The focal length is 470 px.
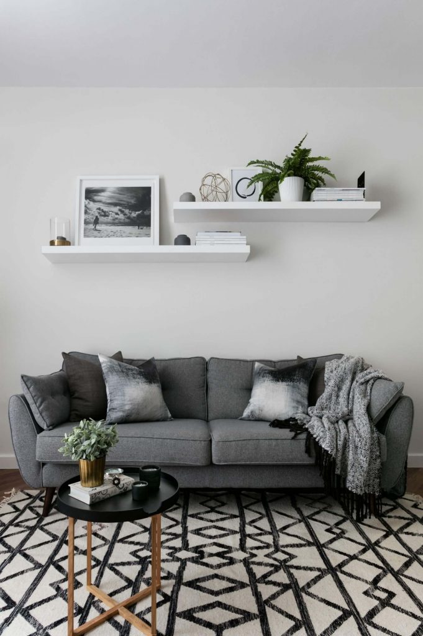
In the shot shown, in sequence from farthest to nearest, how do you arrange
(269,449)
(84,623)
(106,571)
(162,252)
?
1. (162,252)
2. (269,449)
3. (106,571)
4. (84,623)

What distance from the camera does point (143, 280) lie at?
365 cm

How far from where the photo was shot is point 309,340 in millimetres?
3664

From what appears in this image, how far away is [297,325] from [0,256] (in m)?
2.37

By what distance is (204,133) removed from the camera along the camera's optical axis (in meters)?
3.69

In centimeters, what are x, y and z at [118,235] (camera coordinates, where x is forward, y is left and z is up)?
(361, 71, 64)

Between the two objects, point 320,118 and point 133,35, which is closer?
point 133,35

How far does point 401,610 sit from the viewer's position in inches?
69.7

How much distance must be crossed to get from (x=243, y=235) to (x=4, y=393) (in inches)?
86.5

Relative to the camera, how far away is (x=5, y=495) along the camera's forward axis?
9.81 feet

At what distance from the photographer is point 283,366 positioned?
341 centimetres

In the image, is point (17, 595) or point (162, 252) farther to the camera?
point (162, 252)

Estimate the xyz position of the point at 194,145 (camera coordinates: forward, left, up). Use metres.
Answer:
(3.68, 0.13, 1.36)

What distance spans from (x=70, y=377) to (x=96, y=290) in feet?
2.80

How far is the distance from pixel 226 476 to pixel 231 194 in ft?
6.83

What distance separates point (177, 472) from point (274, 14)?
2.76 meters

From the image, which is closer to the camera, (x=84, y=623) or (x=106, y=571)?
(x=84, y=623)

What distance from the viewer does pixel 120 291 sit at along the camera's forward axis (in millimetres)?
3658

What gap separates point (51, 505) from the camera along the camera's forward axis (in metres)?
2.71

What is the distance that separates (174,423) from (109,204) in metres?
1.79

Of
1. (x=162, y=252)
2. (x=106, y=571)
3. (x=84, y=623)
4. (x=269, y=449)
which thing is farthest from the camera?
(x=162, y=252)

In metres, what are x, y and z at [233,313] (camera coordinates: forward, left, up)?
(3.66, -0.17, 0.03)

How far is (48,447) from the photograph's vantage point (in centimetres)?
264
